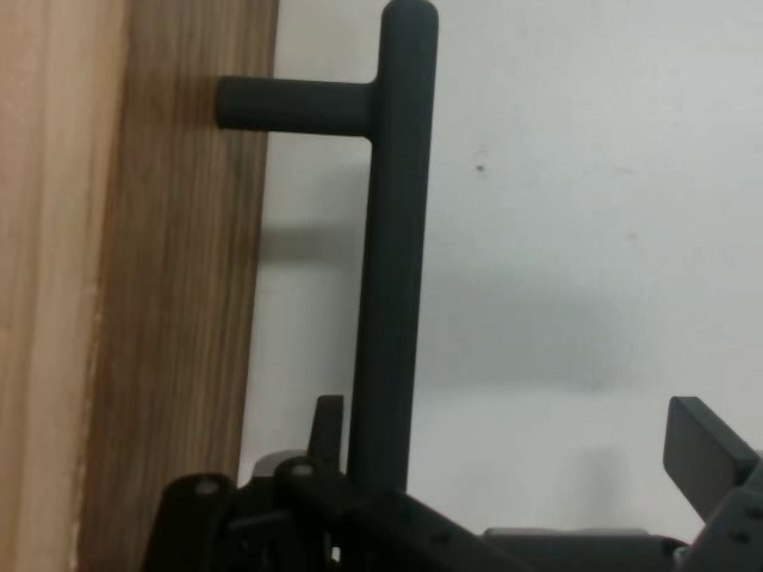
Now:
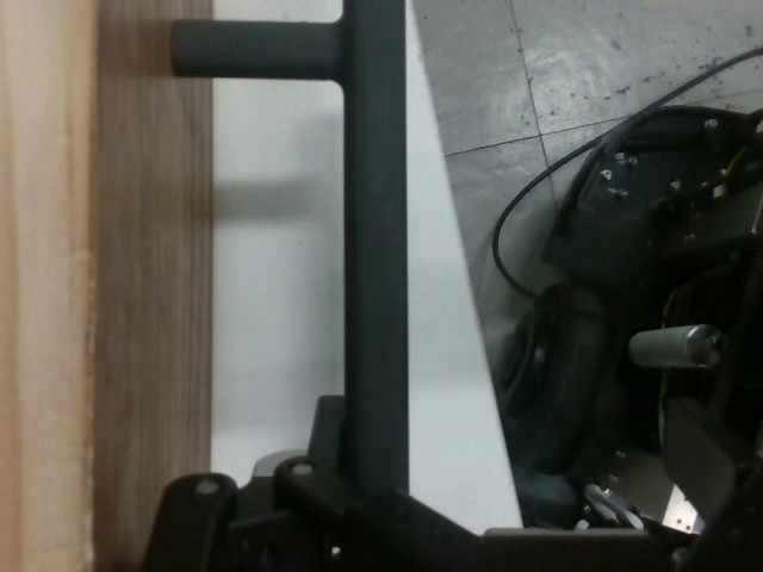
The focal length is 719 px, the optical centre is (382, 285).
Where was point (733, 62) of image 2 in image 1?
out of view
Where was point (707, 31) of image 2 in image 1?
out of view
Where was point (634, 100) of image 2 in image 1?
out of view
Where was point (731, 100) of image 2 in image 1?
out of view
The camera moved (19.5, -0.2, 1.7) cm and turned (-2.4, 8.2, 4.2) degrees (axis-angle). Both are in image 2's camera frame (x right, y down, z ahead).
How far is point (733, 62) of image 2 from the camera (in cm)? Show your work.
Match in image 1: out of view, so can't triangulate
Estimated depth: about 86.5 cm
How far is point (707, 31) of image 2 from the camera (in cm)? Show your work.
Match in image 1: out of view, so can't triangulate
Estimated depth: about 87.1 cm
